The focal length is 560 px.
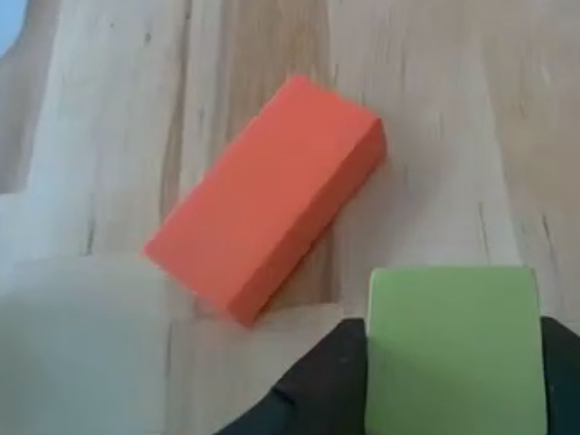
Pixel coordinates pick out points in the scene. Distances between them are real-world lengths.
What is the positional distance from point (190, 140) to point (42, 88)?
0.192 ft

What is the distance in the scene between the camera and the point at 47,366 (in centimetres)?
15.3

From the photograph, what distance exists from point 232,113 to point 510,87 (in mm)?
81

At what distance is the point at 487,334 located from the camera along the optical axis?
90mm

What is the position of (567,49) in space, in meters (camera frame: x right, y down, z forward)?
(0.079, -0.048, 0.151)

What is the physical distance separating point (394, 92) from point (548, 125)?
4.4 cm

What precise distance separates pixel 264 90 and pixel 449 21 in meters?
0.059

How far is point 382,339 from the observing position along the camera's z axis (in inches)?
3.73

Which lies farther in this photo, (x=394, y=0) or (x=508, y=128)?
(x=394, y=0)

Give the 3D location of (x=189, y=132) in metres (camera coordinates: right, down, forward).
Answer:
(-0.028, -0.025, 0.174)

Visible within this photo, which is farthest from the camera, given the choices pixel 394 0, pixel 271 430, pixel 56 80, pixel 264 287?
pixel 56 80

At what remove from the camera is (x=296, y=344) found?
0.447ft

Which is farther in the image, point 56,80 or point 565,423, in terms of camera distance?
point 56,80

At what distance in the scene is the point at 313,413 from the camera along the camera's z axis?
0.068m

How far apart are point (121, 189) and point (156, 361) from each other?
2.09 inches

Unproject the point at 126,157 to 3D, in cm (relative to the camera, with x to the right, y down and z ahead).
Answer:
(-4.6, -1.7, 17.6)

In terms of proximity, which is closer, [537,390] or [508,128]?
[537,390]

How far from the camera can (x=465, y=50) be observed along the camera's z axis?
0.160 m

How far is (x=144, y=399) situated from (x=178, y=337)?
0.017m

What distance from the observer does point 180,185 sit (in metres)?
0.167

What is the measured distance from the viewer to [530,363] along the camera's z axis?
0.277 feet

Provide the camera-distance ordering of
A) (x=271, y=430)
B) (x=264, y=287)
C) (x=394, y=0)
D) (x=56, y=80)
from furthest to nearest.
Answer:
(x=56, y=80), (x=394, y=0), (x=264, y=287), (x=271, y=430)

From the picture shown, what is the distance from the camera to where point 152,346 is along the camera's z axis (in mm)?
147
